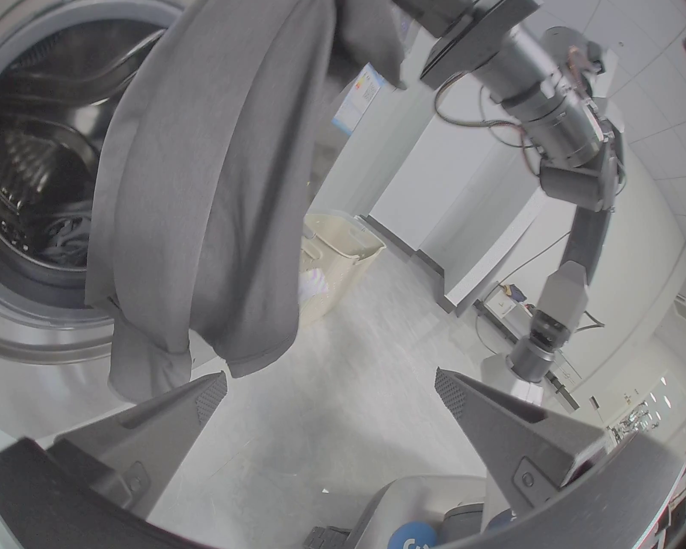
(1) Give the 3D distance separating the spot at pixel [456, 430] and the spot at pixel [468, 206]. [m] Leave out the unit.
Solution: 2.191
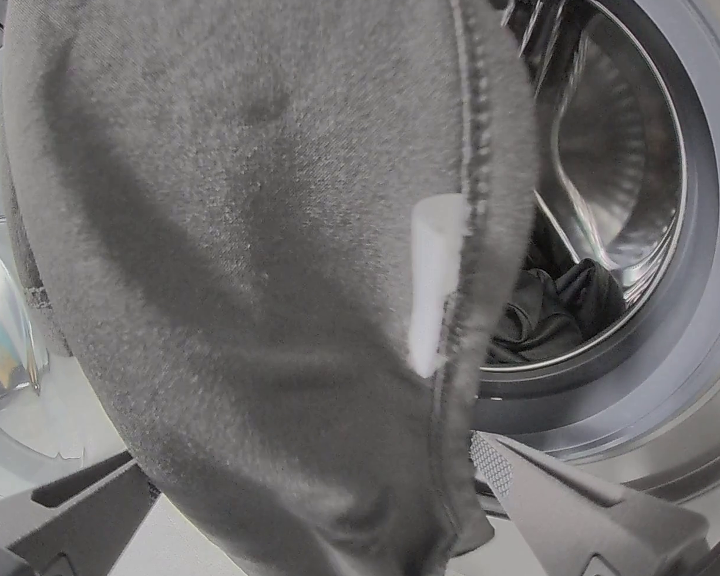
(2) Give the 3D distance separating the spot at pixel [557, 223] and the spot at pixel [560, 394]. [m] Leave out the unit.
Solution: 0.248
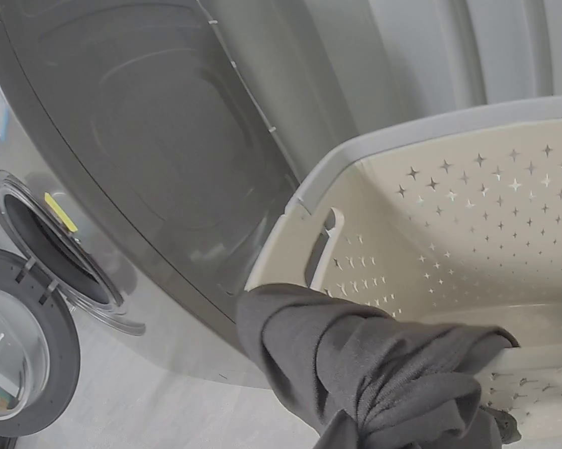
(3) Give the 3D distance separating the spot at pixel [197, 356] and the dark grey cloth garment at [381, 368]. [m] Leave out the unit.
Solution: 0.501
